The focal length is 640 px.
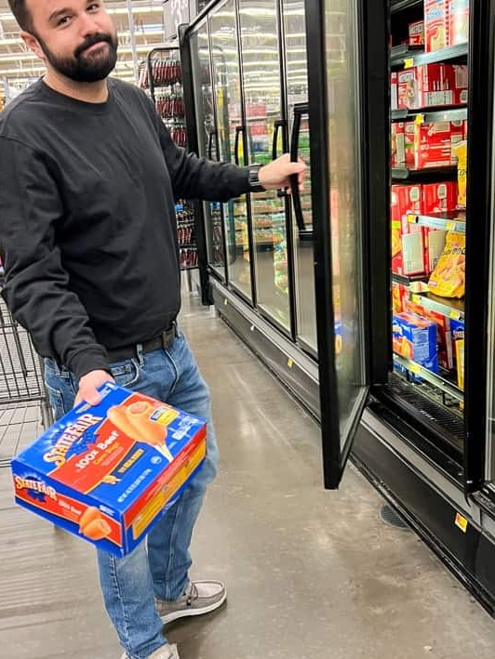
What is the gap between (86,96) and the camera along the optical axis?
162 centimetres

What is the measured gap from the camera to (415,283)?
9.60ft

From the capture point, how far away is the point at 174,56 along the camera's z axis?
21.4 feet

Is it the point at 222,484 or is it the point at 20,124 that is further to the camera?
the point at 222,484

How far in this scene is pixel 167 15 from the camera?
7.19 m

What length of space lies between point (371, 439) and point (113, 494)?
1.77m

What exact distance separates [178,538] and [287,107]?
2.48m

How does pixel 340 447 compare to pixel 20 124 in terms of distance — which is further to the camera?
pixel 340 447

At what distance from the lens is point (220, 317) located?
5915 mm

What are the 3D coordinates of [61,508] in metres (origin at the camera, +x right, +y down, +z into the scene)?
(-0.37, 0.36, 1.29)

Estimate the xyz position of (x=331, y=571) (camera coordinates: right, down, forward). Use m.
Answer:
(0.31, 0.89, 2.37)

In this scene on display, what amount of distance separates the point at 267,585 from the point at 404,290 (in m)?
1.47

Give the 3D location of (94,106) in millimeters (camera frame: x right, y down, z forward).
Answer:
(-393, -573, 1623)

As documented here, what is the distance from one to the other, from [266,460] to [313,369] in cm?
56

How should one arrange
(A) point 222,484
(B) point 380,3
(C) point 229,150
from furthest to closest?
(C) point 229,150 > (A) point 222,484 > (B) point 380,3

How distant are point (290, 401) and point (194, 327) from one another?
196cm

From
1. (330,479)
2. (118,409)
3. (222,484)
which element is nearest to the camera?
(118,409)

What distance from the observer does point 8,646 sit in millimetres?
2139

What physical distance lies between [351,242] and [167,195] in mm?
832

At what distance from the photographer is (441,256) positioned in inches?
113

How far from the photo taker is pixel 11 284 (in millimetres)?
1476

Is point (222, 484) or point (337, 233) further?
point (222, 484)

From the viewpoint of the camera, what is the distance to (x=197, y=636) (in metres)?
2.13
